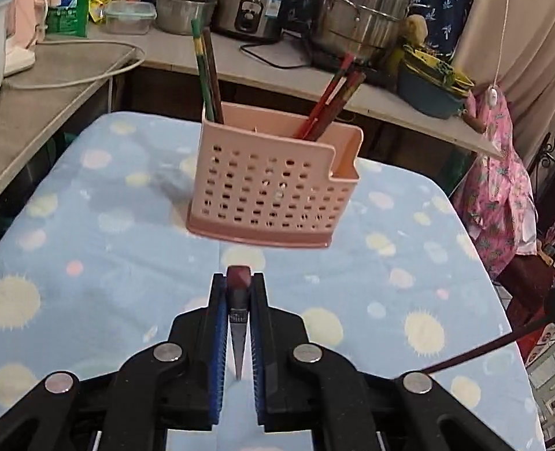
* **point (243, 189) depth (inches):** 15
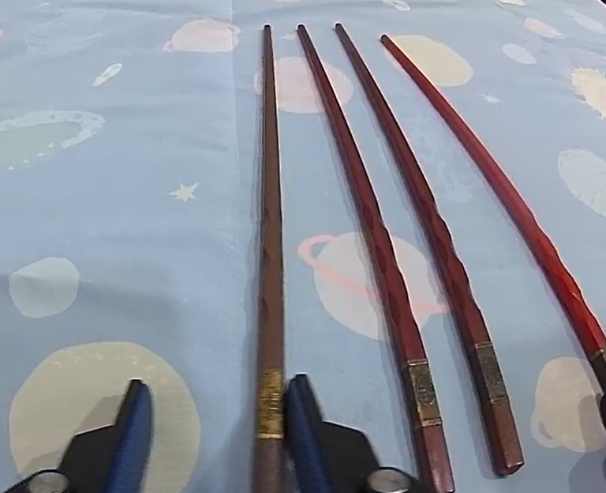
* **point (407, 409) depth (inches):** 5
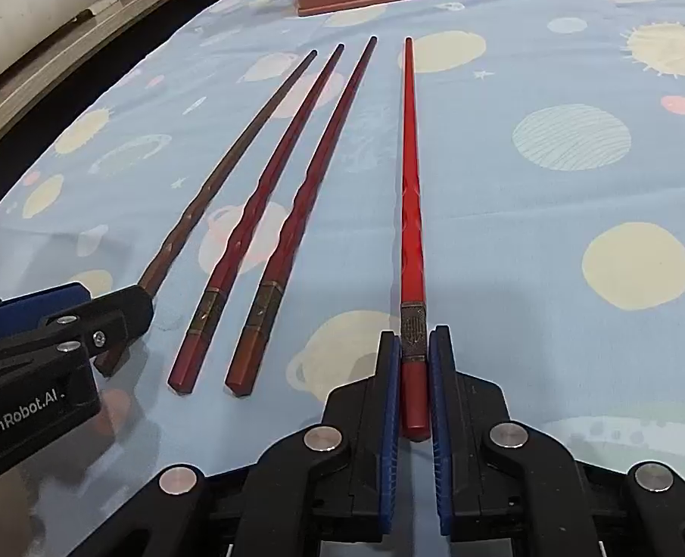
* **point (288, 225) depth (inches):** 7
